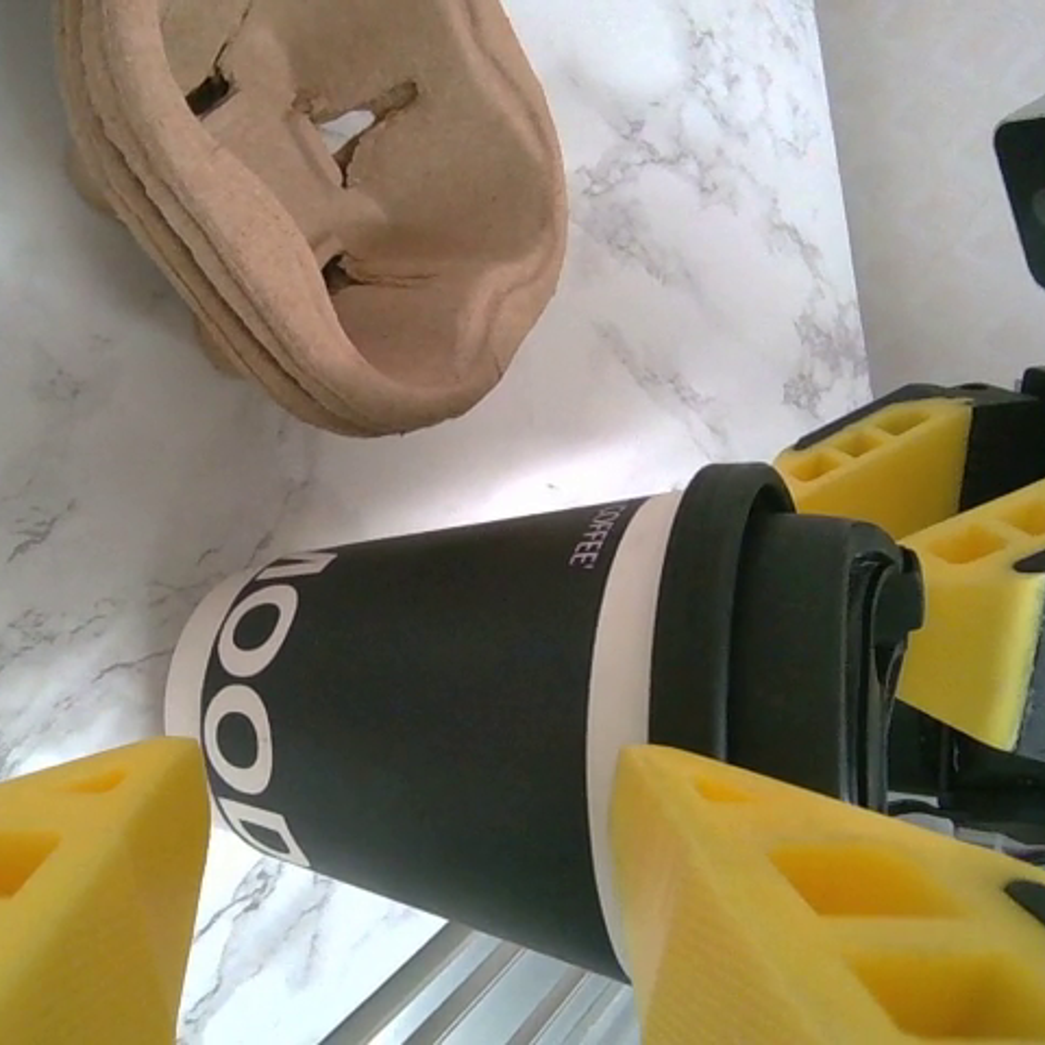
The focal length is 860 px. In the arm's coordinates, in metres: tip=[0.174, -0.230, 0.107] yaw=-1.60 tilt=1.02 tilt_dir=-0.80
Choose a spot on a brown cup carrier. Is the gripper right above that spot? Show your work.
Brown cup carrier: pixel (371, 277)
Spot straight below the gripper: (27, 720)
Gap right in the image ~ 0.059 m
Gap up in the image ~ 0.099 m
Image right, in the arm's axes = (cos(yaw), sin(yaw)) = (cos(-1.60), sin(-1.60)) = (-0.029, -1.000)
Image up, in the arm's axes = (-sin(yaw), cos(yaw)) = (1.000, -0.029)
Move = gap right * image right + gap up * image up = 0.059 * (-0.029, -1.000) + 0.099 * (1.000, -0.029) = (0.097, -0.062) m
Target = tip + move = (0.174, -0.230) + (0.097, -0.062) = (0.271, -0.292) m
Distance to move = sqrt(0.097**2 + (-0.062)**2) = 0.115 m
Lined up (within 0.02 m)? 0.115 >= 0.02, so no
